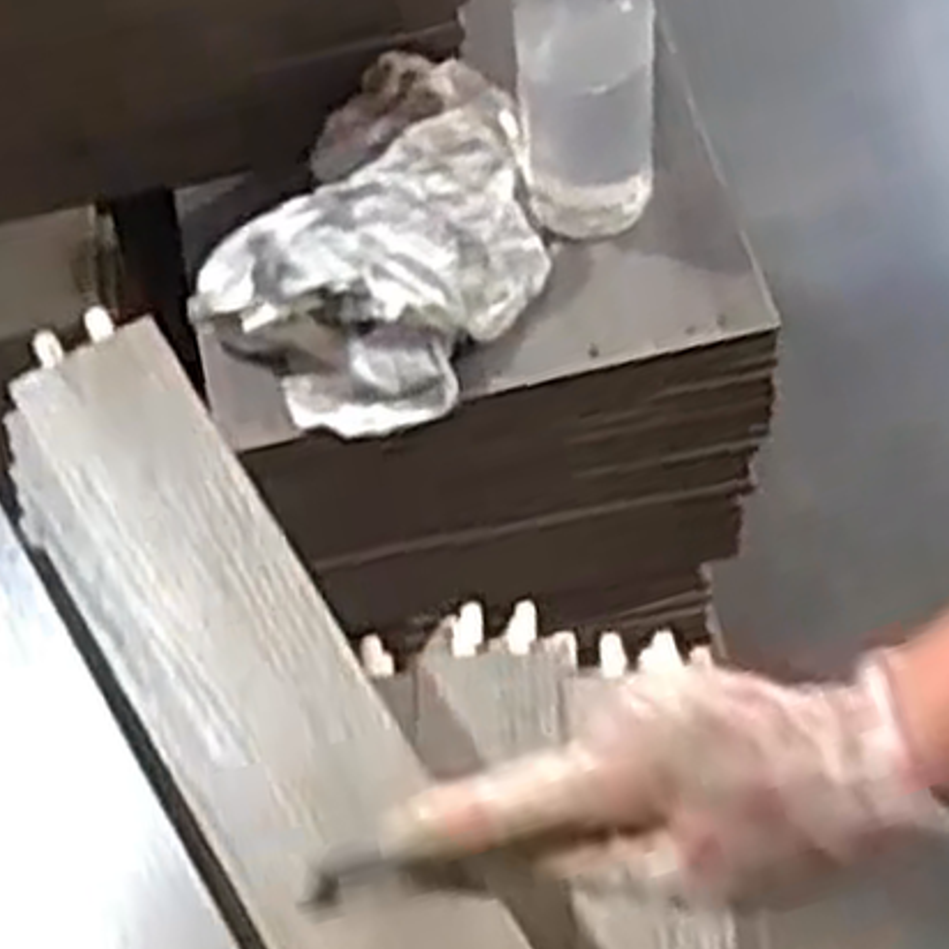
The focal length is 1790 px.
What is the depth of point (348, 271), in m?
0.810
